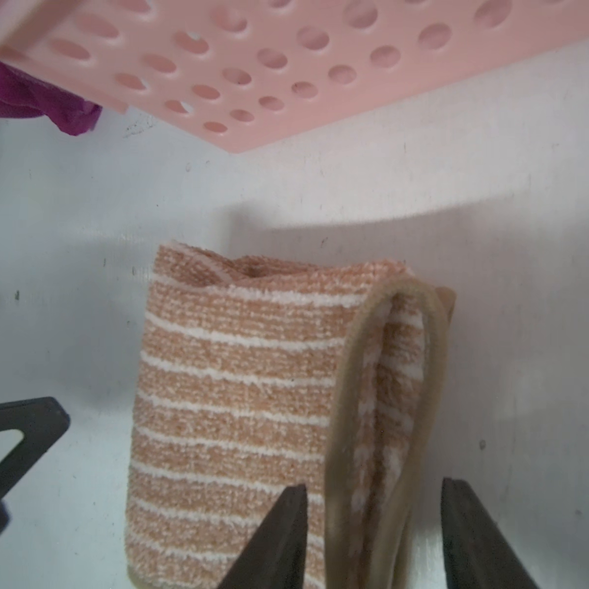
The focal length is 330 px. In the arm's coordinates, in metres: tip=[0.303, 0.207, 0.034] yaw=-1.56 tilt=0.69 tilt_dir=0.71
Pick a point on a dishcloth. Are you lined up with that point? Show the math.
Dishcloth: at (292, 359)
Where the gripper would land if it went straight down: (353, 492)
Error right in the picture ≈ -0.018 m
Error up in the picture ≈ 0.034 m
Picture right, in the arm's axes = (cos(yaw), sin(yaw)) = (cos(-1.56), sin(-1.56)) = (0.011, -1.000)
Picture up, in the arm's axes = (-sin(yaw), cos(yaw)) = (1.000, 0.011)
Move = error right × picture right + error up × picture up = -0.018 × (0.011, -1.000) + 0.034 × (1.000, 0.011) = (0.034, 0.018) m
Target = tip + move = (0.303, 0.207) + (0.034, 0.018) = (0.337, 0.225) m
Distance to move = √(0.034² + 0.018²) = 0.038 m
Lined up (within 0.02 m)? 0.038 ≥ 0.02, so no
